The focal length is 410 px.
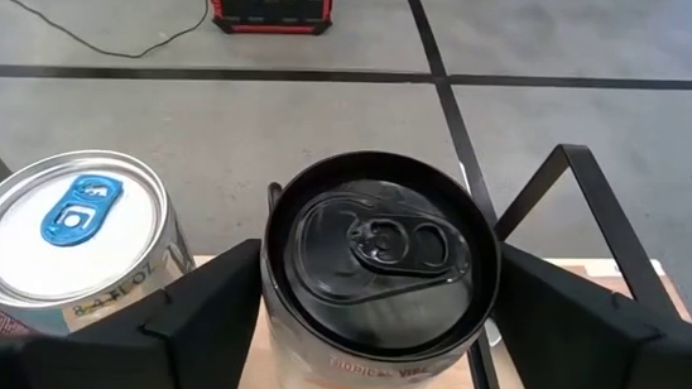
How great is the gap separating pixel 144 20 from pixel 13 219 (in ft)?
6.876

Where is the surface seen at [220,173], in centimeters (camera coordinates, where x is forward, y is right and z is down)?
(134.1, -41.3, -6.9)

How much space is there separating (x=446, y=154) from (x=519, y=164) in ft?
0.874

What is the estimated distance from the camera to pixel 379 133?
1508 millimetres

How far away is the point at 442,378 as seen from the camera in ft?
0.721

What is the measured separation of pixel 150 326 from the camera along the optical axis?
0.062 meters

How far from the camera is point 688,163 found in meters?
1.574

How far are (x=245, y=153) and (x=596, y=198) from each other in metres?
1.332

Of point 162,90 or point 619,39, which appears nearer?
point 162,90

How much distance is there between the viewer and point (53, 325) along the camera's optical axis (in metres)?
0.099

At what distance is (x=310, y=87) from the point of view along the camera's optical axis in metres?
1.626

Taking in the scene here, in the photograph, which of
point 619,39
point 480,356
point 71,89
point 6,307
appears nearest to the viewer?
point 6,307

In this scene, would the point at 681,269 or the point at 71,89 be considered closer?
the point at 681,269

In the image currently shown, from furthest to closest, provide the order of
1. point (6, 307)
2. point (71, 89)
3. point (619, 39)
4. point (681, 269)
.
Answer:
point (619, 39) → point (71, 89) → point (681, 269) → point (6, 307)

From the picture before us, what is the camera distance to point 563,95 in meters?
1.749

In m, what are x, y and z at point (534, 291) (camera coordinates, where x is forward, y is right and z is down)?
(0.084, 0.038, 0.020)

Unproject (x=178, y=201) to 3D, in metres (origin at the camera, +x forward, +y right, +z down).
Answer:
(1.263, -0.520, 0.021)

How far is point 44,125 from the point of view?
1417mm

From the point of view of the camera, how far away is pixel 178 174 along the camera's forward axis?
1.325 m

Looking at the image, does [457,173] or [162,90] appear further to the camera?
[162,90]

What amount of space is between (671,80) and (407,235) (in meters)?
2.397

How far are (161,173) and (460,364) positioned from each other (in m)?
1.295

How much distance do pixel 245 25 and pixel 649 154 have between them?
5.703 feet
